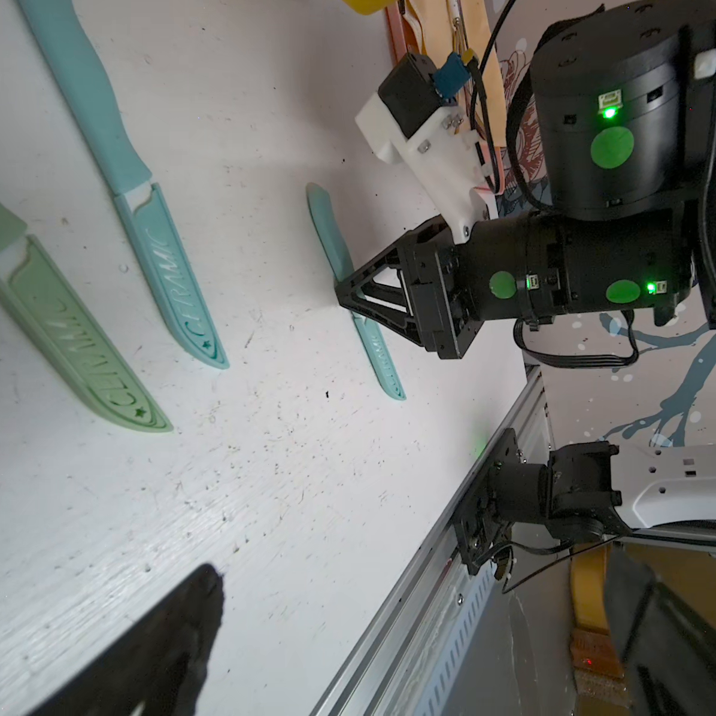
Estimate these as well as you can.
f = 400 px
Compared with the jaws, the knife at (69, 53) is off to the left.
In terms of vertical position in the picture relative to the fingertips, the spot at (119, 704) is further down.
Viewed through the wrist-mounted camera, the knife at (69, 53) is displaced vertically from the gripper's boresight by 4.5 in up.
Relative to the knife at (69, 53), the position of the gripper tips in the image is lower.
